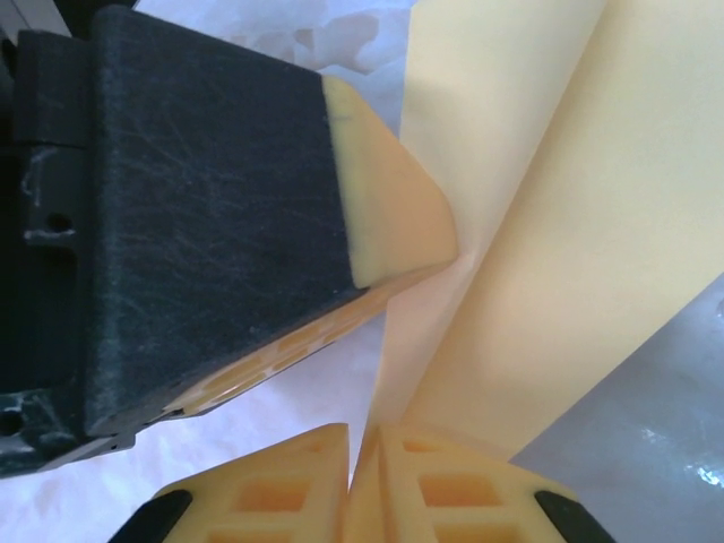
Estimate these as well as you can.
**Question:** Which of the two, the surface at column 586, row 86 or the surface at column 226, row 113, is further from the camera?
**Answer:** the surface at column 586, row 86

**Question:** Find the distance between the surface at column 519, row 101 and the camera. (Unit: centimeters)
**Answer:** about 12.8cm

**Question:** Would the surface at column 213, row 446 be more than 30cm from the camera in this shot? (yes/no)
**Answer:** no

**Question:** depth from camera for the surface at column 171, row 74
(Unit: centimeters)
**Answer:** about 6.0cm

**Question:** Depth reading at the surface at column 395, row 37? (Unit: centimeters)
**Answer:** about 16.5cm

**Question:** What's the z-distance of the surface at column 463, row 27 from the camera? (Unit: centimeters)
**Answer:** about 14.2cm

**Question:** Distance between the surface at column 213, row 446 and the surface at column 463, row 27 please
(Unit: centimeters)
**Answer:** about 16.2cm

